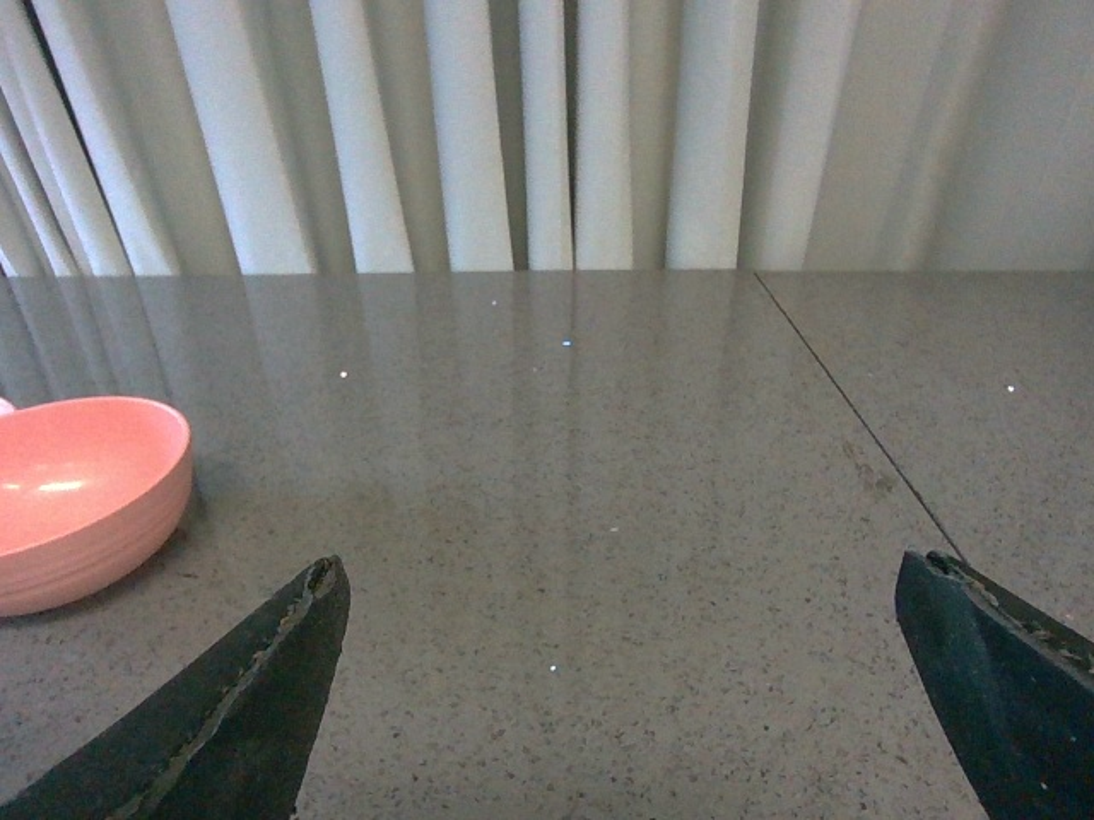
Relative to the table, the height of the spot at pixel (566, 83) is 17.8 cm.
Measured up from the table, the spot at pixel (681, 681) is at 0.0 cm.
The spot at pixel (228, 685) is 16.4 cm above the table.
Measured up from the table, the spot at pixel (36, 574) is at 4.0 cm.
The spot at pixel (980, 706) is 15.3 cm above the table.
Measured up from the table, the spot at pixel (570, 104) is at 16.0 cm.
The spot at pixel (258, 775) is 15.3 cm above the table.
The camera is 22.5 cm above the table.
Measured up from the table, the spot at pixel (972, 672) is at 15.6 cm.
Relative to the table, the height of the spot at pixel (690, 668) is 0.0 cm.
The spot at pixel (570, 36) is 21.7 cm above the table.
